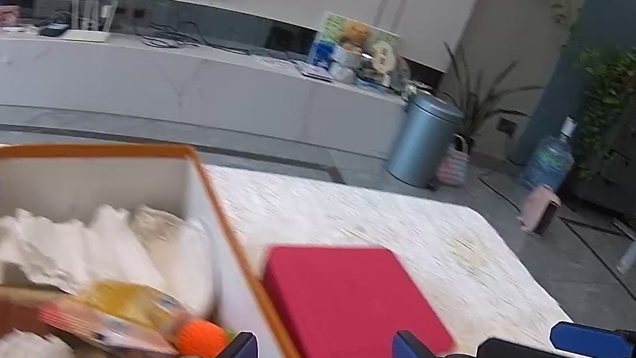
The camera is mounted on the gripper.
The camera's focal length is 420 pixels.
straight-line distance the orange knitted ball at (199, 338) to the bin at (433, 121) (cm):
163
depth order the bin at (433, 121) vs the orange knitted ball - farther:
bin
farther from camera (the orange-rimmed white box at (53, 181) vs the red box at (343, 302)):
orange-rimmed white box
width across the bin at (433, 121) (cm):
22
